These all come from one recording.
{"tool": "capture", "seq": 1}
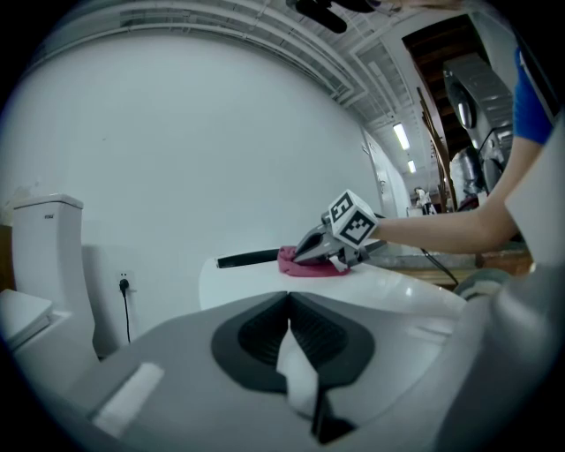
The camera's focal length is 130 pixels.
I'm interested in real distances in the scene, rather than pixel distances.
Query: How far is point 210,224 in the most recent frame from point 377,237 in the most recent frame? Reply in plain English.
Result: That's roughly 22.8 in.
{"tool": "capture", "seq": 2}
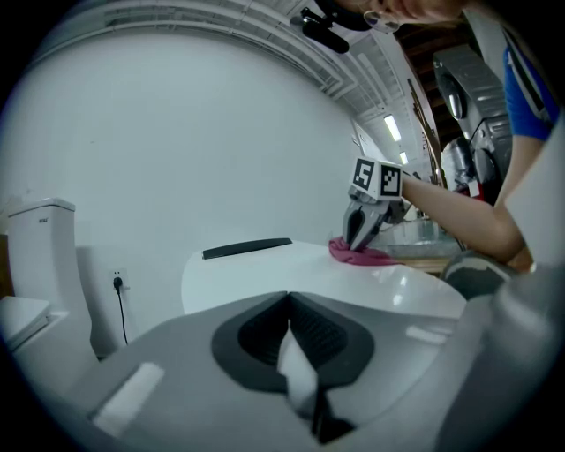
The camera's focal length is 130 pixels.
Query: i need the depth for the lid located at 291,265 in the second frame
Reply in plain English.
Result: Close to 10.6 in.
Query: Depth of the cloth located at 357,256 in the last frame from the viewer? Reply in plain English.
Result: Roughly 9.2 in.
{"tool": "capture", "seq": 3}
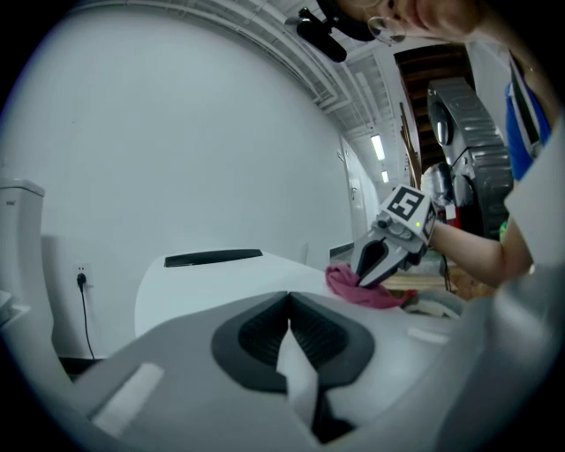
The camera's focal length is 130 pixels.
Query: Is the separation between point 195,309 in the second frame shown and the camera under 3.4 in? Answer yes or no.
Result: No.
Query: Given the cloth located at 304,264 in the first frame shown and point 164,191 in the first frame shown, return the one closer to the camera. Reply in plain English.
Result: I'd say the cloth located at 304,264 in the first frame shown.
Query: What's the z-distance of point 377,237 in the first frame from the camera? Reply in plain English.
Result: 9.0 in.
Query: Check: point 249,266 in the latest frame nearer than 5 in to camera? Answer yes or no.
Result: No.
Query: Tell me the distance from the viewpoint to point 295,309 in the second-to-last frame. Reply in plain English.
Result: Its depth is about 3.7 in.
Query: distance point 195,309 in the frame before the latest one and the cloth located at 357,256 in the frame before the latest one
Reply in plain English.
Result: About 10.7 in.
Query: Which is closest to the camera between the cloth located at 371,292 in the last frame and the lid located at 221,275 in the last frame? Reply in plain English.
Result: That would be the cloth.
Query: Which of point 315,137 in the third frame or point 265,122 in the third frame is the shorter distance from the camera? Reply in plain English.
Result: Point 265,122 in the third frame is closer.
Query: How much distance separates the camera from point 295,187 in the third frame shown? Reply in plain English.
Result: Depth: 41.3 in.
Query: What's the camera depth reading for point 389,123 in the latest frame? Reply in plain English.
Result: It's 78.6 in away.
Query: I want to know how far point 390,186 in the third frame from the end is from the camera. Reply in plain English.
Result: Close to 93.6 in.
